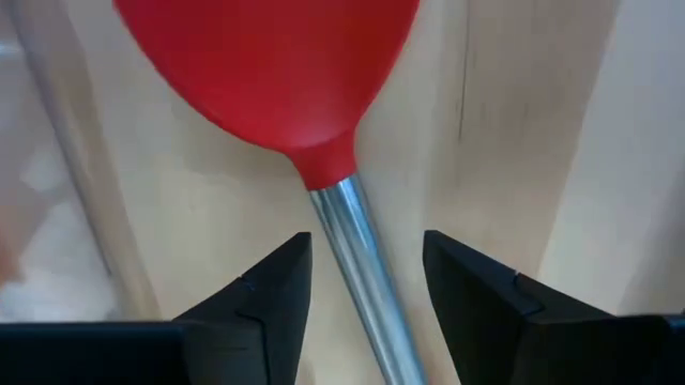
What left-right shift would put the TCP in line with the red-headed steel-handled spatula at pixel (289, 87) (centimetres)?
left 2.3

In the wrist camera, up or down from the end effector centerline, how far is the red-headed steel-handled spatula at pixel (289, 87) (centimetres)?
up 4.9

